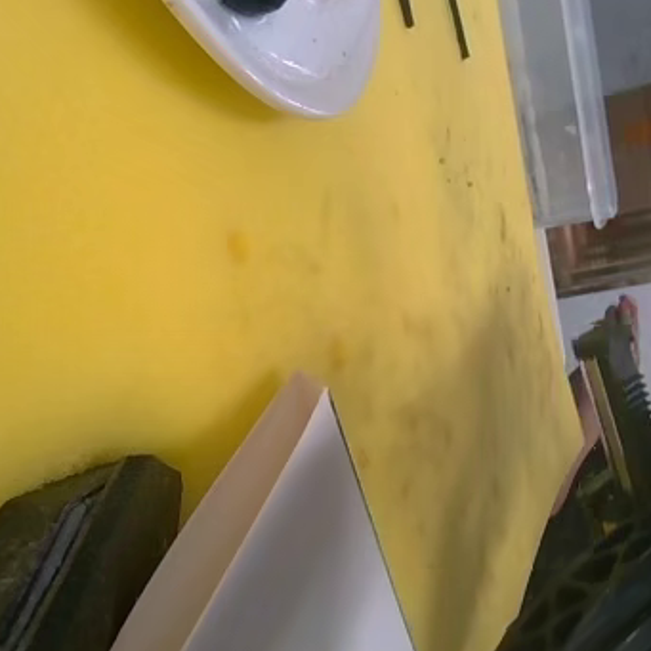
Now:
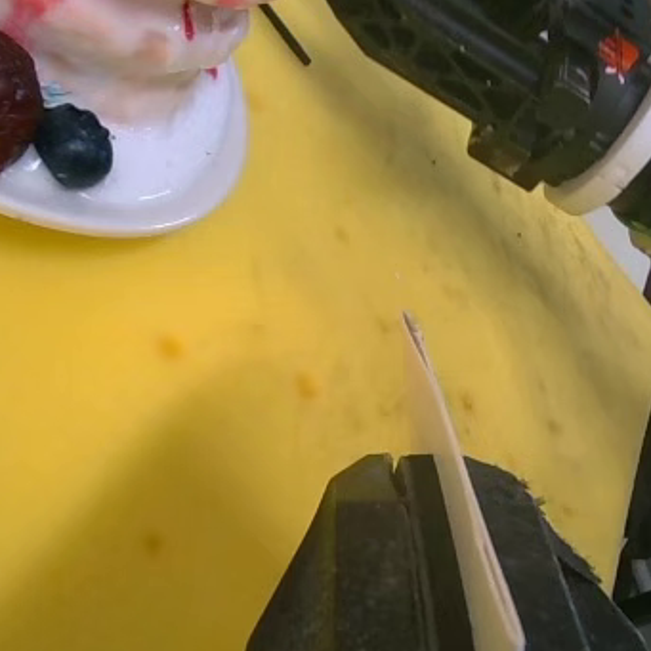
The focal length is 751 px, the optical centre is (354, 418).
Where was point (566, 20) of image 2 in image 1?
moved
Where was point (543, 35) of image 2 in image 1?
moved
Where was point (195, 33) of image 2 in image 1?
out of view
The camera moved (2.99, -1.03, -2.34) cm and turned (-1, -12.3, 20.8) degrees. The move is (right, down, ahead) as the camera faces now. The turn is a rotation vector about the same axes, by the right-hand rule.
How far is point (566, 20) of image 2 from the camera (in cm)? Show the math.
Match in image 1: it moved, so can't triangulate
Depth by eye: about 19.0 cm
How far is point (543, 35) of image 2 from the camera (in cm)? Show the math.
Match in image 1: it moved, so can't triangulate
Depth by eye: about 19.5 cm
